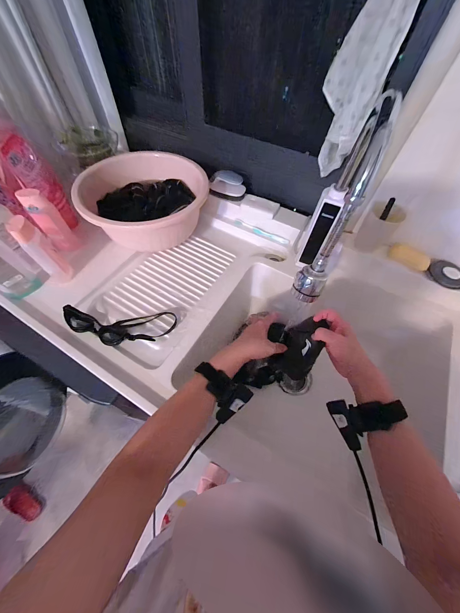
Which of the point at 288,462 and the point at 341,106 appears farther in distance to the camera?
the point at 288,462

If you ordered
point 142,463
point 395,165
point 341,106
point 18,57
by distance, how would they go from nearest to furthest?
point 142,463, point 341,106, point 395,165, point 18,57

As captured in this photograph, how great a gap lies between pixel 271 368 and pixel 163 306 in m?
0.350

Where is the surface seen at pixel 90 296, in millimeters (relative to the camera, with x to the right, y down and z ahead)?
(-349, -24, 565)

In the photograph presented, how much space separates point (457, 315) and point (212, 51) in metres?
0.870

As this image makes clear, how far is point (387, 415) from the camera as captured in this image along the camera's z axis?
31.3 centimetres

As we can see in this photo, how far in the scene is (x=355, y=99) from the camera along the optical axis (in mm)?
409

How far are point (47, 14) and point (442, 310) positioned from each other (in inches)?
48.31

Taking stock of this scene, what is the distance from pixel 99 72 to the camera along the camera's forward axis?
0.669 meters

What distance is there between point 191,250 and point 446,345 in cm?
68.4

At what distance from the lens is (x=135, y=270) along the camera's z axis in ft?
2.009

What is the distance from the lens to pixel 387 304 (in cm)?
61.7

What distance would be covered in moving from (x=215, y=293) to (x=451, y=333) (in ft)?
1.850

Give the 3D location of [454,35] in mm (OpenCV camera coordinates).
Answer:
(335, -404, 338)

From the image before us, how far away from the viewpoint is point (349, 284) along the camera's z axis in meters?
0.653

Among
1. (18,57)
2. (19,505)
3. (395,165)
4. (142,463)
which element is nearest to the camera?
(142,463)

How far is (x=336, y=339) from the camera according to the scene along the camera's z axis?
0.369 meters

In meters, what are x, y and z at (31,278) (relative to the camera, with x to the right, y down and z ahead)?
(-0.476, -0.068, 0.543)

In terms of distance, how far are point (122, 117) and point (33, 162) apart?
1.422ft

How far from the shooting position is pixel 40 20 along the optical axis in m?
0.561

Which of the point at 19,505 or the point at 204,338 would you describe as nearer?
the point at 204,338

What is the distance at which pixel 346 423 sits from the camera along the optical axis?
1.146 feet

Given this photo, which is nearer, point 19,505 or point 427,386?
point 427,386
